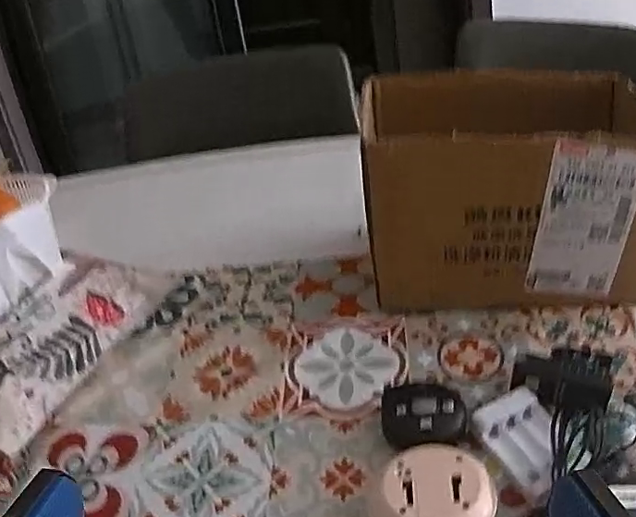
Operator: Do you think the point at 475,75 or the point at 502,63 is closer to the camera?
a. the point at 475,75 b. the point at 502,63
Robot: a
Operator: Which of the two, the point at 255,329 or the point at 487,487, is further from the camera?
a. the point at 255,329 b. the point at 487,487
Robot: a
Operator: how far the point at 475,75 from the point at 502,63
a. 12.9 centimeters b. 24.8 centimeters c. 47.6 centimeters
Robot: c
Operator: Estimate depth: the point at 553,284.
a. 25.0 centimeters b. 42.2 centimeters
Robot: b
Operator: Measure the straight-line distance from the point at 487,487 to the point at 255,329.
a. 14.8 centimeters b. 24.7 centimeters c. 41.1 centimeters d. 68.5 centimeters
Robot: b
